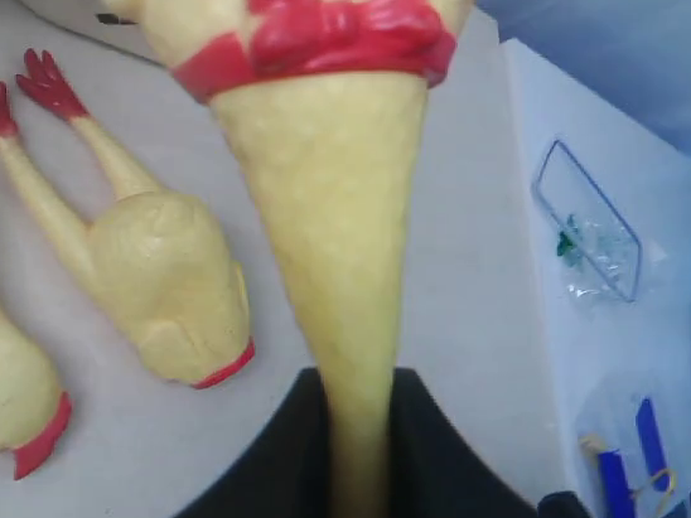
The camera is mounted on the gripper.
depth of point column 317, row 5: 9 cm
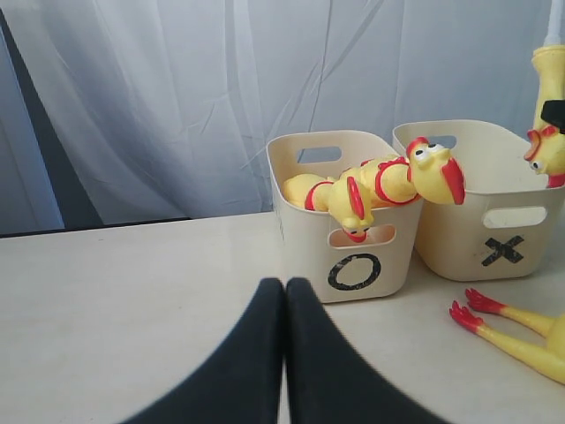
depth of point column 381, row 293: 56 cm
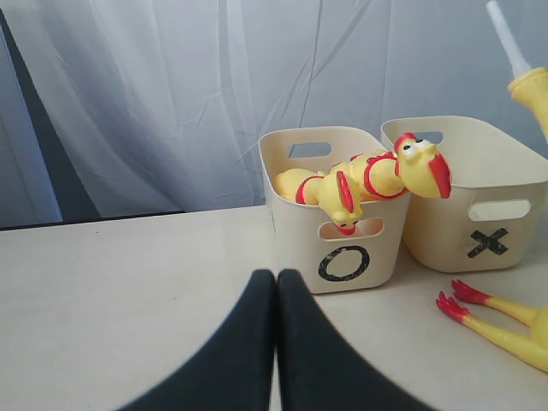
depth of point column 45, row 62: 81 cm
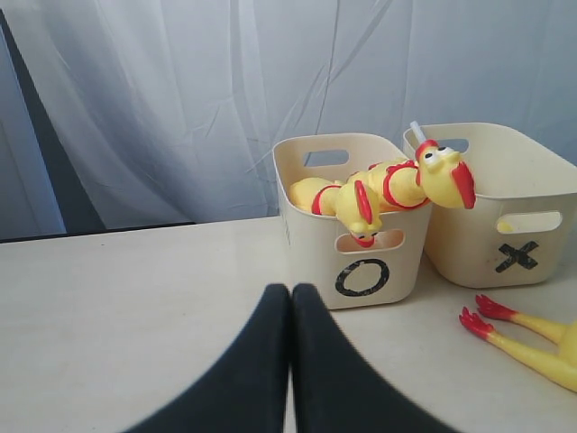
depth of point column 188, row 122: 83 cm
